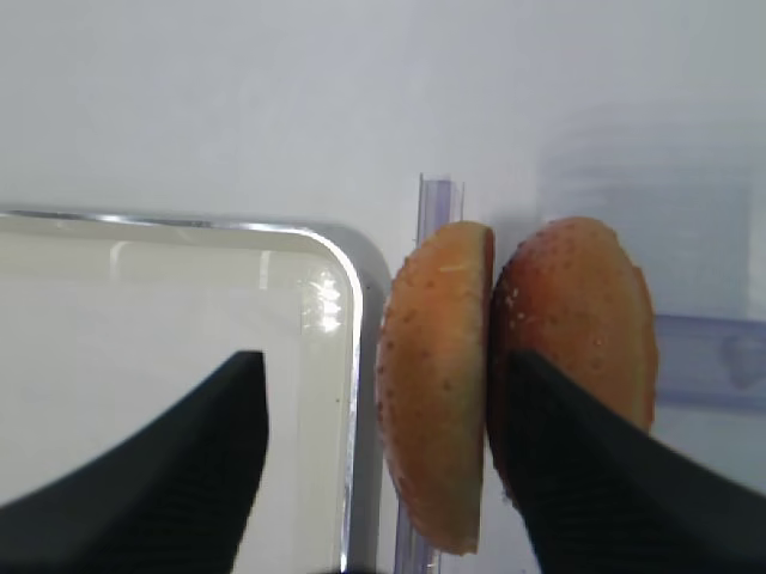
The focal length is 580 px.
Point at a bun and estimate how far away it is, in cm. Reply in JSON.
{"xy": [432, 346], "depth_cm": 13.4}
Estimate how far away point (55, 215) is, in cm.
25.0
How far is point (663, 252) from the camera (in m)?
0.22
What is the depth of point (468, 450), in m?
0.13
